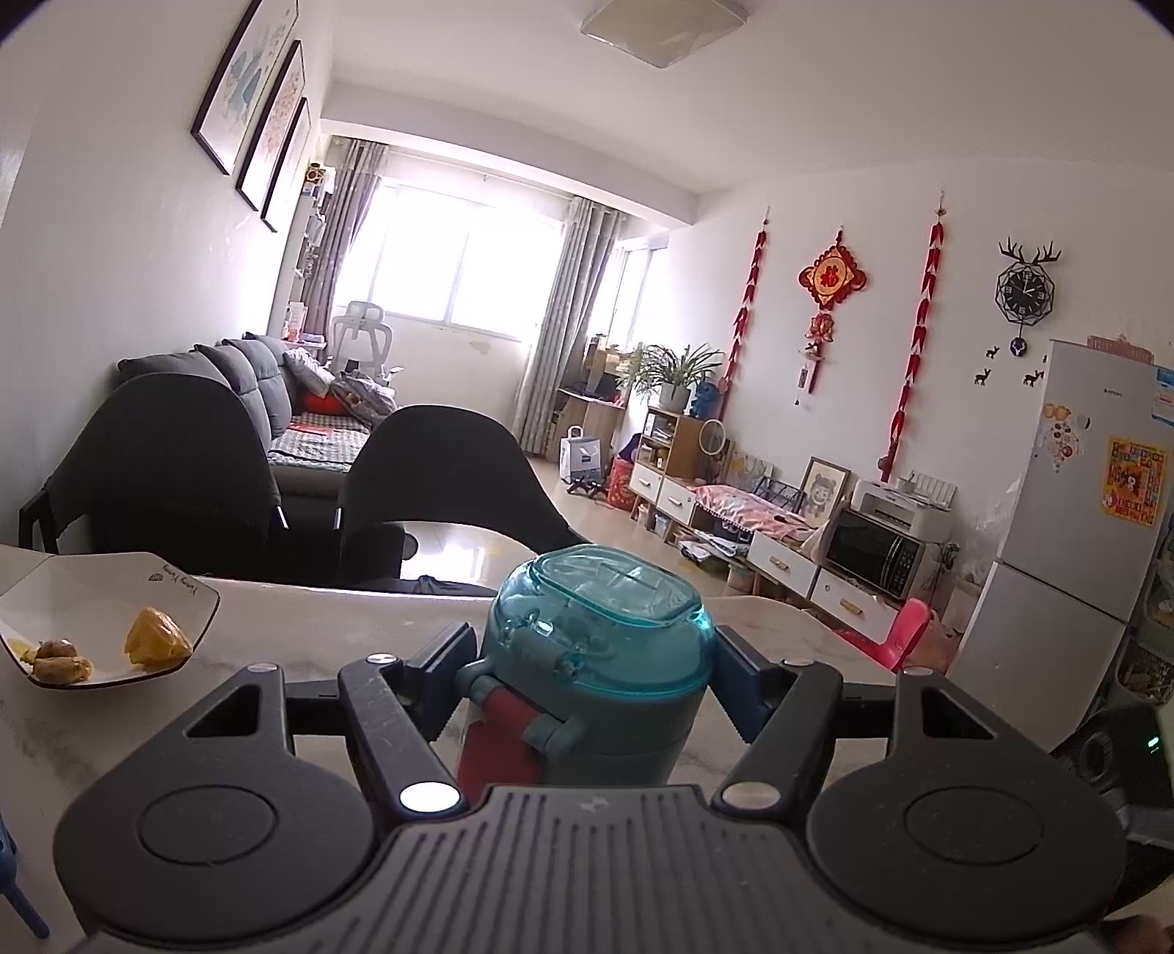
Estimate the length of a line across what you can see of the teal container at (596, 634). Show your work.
Physical size ≈ 5.1 cm
Edge pixels: (488, 663), (711, 666)
Apparent size = √((711 − 488)² + (666 − 663)²) = 223 px
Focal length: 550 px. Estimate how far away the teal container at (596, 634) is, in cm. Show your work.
Depth = focal length × physical size ÷ apparent size = 550 × 5.1 ÷ 223 = 12.6 cm
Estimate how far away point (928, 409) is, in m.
2.143
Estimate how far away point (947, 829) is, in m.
0.046
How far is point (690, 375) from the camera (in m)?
3.466
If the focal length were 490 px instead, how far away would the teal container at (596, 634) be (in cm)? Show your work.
Depth = focal length × physical size ÷ apparent size = 490 × 5.1 ÷ 223 = 11.2 cm
